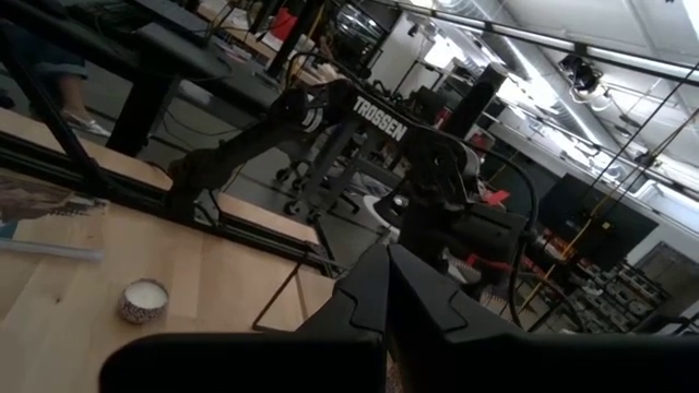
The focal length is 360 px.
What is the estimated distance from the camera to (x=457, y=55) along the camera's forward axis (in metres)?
5.433

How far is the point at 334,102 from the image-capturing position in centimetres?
49.6

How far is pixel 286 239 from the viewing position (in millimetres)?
904

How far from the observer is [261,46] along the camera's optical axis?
1.650m

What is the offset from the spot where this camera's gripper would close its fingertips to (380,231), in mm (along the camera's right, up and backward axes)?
(275, -334, -3555)

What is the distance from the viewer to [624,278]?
4.725 metres

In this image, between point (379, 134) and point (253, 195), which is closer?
point (379, 134)

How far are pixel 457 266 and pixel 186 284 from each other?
0.466 metres

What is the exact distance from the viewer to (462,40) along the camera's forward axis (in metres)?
5.378

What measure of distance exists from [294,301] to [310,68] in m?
2.259

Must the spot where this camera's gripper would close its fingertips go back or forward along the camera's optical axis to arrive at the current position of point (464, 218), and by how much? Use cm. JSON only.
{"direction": "forward", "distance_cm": 27.0}

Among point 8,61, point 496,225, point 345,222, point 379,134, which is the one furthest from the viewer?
point 345,222

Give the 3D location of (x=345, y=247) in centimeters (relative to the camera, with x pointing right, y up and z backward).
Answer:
(-6.0, -41.0, -294.4)

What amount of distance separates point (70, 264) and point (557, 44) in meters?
4.356

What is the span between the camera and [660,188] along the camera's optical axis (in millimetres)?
4637

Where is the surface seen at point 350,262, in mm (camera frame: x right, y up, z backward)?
(-22, -503, -2757)

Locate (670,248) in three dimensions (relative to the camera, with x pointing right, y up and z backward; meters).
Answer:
(4.096, -0.654, -4.532)

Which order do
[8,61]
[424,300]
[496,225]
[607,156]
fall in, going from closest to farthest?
1. [424,300]
2. [496,225]
3. [8,61]
4. [607,156]

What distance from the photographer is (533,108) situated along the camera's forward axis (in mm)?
5400

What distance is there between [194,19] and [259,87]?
38.1cm

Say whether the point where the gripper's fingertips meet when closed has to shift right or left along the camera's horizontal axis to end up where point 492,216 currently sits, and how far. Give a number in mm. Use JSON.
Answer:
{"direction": "right", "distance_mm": 135}

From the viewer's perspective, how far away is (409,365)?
7.9cm

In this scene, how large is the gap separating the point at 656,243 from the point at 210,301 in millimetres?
5891

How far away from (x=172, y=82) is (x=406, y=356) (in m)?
1.110

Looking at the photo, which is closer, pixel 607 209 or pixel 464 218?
pixel 464 218

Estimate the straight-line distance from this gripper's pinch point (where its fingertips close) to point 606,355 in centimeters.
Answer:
7.6

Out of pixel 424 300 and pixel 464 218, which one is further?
pixel 464 218
